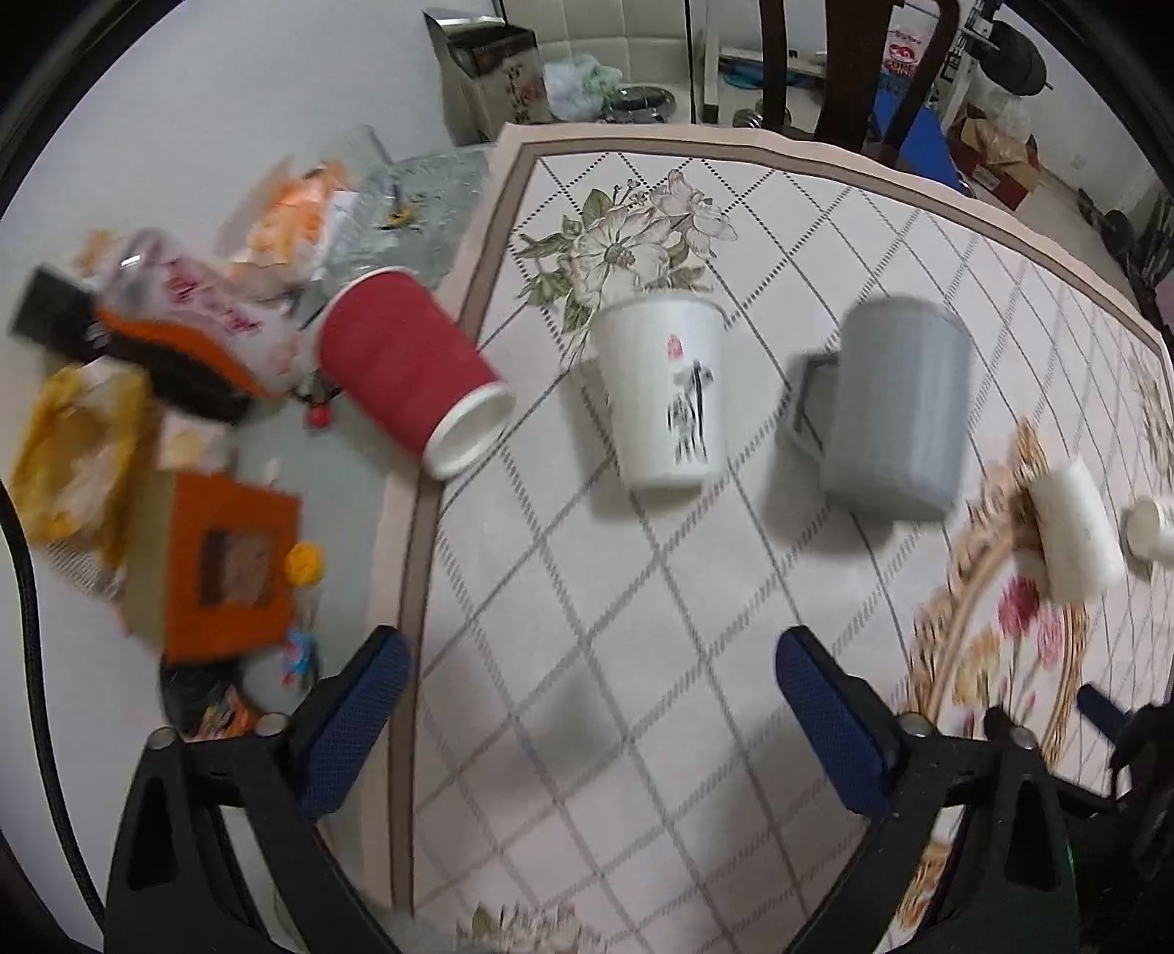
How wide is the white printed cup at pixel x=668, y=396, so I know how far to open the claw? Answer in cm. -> The width of the white printed cup at pixel x=668, y=396 is 5.8cm.
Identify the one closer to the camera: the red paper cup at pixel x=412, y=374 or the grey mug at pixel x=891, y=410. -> Looking at the red paper cup at pixel x=412, y=374 and the grey mug at pixel x=891, y=410, the camera sits closer to the grey mug.
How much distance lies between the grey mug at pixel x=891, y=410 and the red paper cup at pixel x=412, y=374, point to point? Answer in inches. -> The grey mug at pixel x=891, y=410 and the red paper cup at pixel x=412, y=374 are 9.3in apart.
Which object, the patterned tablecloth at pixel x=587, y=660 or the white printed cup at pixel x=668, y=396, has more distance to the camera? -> Comparing how far the patterned tablecloth at pixel x=587, y=660 and the white printed cup at pixel x=668, y=396 are from the camera, the farther is the patterned tablecloth.
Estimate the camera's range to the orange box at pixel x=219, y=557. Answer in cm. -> Relative to the camera, the orange box at pixel x=219, y=557 sits at a depth of 21.4cm.
